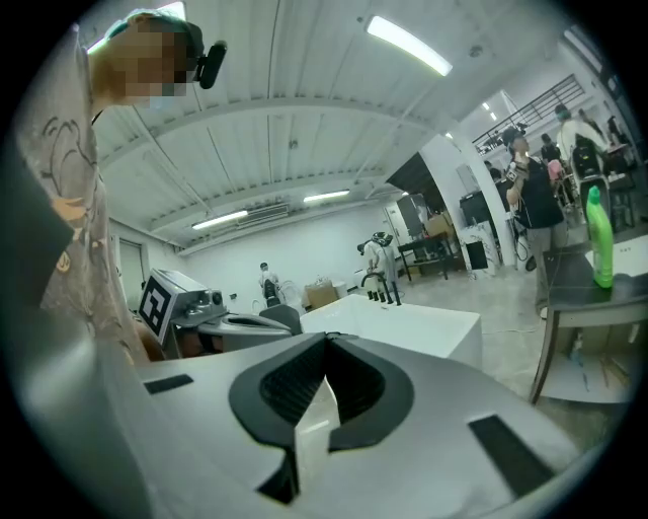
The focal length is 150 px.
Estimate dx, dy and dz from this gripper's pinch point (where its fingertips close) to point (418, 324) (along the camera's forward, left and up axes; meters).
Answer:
(0.697, -0.574, -0.357)

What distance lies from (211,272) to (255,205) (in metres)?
2.131

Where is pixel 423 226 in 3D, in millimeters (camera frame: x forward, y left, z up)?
(3050, -2201, 697)

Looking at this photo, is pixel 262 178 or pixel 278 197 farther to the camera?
pixel 278 197

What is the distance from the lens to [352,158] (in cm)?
277.4

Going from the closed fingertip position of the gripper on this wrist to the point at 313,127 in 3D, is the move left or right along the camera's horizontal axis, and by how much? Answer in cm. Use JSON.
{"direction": "left", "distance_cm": 16.3}

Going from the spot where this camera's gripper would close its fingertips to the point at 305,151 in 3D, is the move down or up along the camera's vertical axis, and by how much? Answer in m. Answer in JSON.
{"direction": "up", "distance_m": 1.788}

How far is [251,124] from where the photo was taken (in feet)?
4.477

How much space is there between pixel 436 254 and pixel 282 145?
3.497 metres

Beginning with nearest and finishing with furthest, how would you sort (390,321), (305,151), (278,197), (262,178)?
(390,321)
(305,151)
(262,178)
(278,197)

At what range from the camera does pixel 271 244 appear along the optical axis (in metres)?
3.959

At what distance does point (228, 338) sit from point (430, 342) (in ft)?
2.994

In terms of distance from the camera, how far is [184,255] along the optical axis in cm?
327.0

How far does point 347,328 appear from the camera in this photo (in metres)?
1.595

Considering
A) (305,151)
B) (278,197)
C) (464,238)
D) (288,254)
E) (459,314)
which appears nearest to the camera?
(459,314)

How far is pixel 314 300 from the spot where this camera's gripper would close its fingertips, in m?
3.529

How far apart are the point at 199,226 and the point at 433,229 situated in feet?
15.334

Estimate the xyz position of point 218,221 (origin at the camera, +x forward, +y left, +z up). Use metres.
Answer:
(2.632, 2.132, 0.718)

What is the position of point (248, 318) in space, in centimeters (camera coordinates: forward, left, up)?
(17.8, 10.0, -7.9)

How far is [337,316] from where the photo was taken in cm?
161.7

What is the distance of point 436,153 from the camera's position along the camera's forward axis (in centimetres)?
263.6

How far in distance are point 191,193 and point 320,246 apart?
10.473 feet

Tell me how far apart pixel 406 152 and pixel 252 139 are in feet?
9.638

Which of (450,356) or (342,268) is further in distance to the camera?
(342,268)

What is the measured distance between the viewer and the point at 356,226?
179.96 inches

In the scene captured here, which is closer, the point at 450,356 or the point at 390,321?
the point at 450,356

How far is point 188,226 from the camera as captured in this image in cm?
263.5
